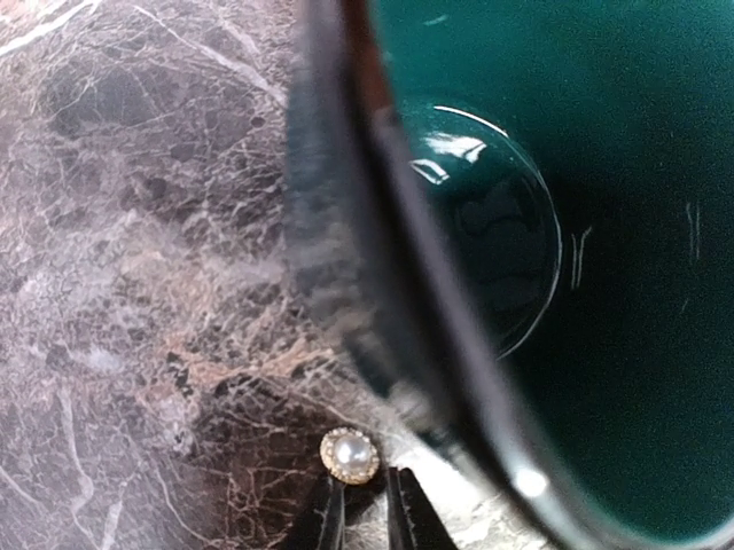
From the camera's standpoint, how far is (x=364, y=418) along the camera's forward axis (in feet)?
0.32

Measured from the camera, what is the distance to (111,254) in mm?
87

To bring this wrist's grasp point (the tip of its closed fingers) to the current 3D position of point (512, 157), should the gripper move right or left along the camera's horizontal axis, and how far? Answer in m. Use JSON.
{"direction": "right", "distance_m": 0.040}

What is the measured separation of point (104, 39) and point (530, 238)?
0.14 metres

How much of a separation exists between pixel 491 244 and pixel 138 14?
0.13 meters

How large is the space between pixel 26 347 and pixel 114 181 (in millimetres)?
52

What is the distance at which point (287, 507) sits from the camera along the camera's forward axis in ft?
0.30

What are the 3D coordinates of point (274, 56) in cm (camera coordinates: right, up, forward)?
(-2.4, 6.4, 10.0)

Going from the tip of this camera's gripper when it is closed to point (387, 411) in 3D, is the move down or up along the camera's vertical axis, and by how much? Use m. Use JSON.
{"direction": "up", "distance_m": 0.018}

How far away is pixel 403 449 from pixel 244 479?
4.3 centimetres

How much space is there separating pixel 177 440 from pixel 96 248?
54 millimetres

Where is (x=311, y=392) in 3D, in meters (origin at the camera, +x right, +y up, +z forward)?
(-0.012, -0.029, 0.096)

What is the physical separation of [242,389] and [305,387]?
0.62 inches

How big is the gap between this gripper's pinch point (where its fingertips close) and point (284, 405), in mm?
30

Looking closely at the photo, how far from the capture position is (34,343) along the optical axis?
3.16 inches

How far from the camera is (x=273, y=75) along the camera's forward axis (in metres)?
0.10

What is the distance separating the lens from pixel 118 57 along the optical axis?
0.09m

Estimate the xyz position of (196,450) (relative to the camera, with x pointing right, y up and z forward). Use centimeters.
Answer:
(-4.1, -4.4, 8.8)

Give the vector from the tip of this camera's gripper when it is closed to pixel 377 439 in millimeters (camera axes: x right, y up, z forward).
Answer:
(3, 11, 6)

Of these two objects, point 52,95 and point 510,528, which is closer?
point 52,95

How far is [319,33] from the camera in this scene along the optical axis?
0.10 meters

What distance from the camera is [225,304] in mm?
93

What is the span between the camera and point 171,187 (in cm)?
9.2

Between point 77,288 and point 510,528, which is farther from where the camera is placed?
point 510,528
